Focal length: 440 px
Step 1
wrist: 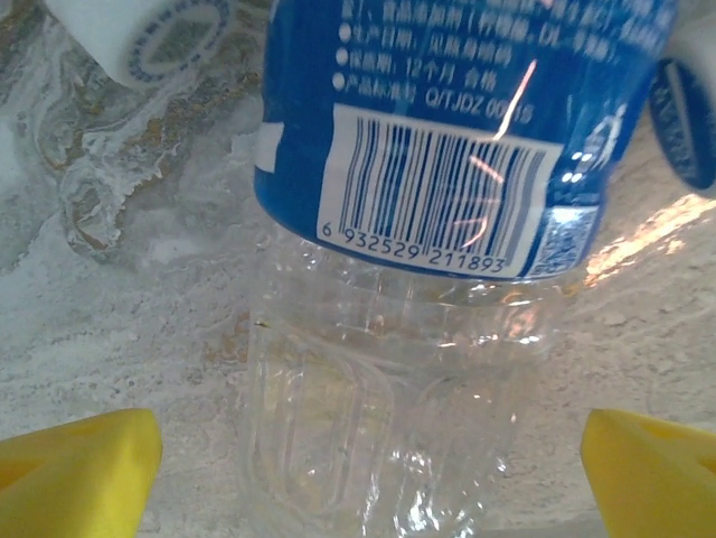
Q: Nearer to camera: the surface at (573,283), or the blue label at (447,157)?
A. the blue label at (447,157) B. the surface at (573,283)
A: A. the blue label at (447,157)
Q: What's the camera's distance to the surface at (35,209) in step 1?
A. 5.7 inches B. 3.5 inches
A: A. 5.7 inches
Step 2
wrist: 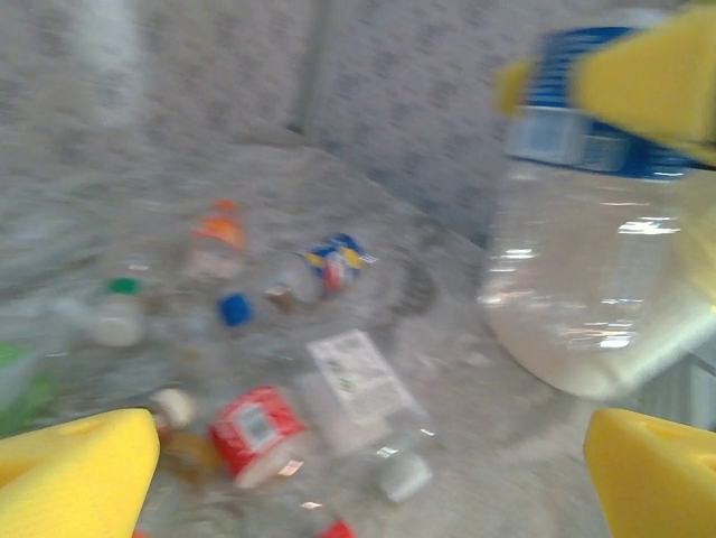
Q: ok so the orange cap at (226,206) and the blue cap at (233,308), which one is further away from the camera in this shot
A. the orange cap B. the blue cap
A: A. the orange cap
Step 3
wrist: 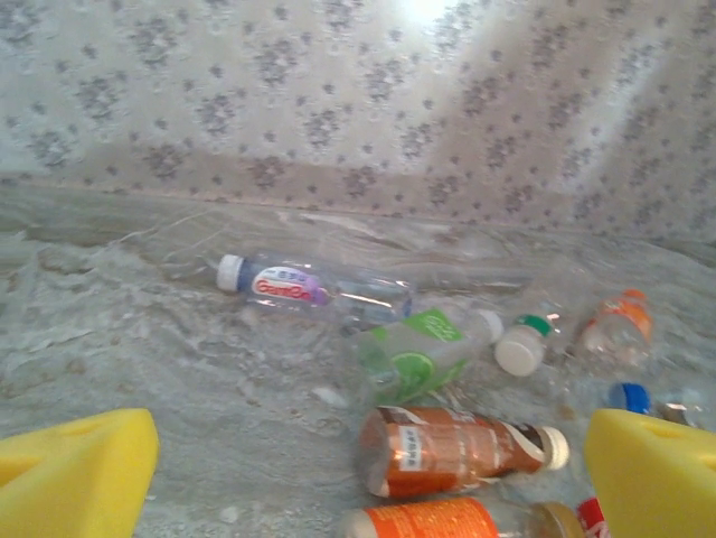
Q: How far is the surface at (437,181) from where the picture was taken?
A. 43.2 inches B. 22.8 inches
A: B. 22.8 inches
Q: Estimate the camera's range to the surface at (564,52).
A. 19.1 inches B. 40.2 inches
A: A. 19.1 inches
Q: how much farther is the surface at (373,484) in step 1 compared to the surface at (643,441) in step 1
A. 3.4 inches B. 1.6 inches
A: A. 3.4 inches
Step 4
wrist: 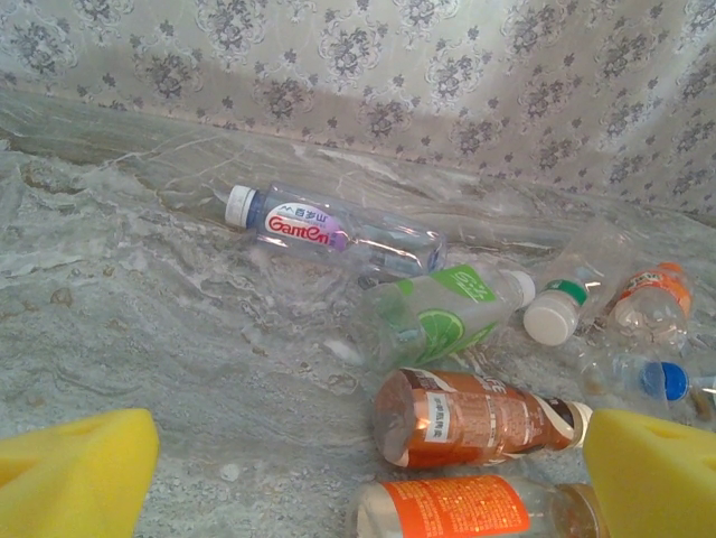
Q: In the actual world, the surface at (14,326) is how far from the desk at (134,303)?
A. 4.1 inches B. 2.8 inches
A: B. 2.8 inches
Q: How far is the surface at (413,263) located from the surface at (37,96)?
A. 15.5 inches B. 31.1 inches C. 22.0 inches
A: A. 15.5 inches
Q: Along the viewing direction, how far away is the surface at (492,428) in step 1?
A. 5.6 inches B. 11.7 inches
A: A. 5.6 inches
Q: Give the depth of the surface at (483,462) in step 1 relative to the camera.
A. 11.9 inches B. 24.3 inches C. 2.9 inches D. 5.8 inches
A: D. 5.8 inches
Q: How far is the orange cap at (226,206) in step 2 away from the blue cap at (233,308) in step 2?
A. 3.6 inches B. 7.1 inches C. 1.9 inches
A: B. 7.1 inches
